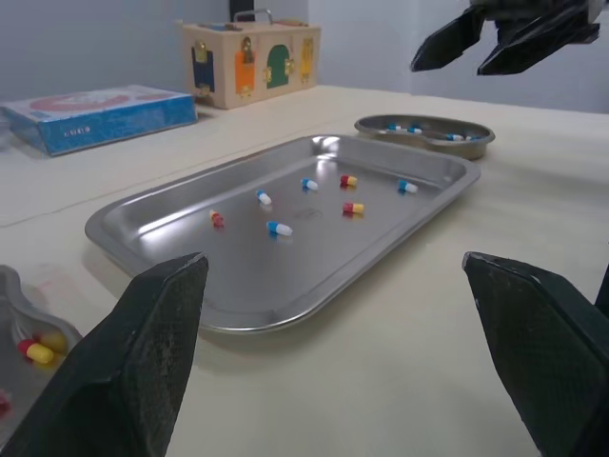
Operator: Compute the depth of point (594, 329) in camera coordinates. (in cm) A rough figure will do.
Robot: 6 centimeters
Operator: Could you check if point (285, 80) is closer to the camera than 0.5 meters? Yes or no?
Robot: no
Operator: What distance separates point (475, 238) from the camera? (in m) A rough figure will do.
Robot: 0.30 meters
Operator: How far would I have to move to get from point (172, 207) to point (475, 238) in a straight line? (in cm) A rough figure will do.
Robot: 26 centimeters
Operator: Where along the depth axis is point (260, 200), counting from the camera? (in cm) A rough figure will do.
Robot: 36 centimeters
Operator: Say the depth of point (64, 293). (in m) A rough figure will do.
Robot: 0.25 meters
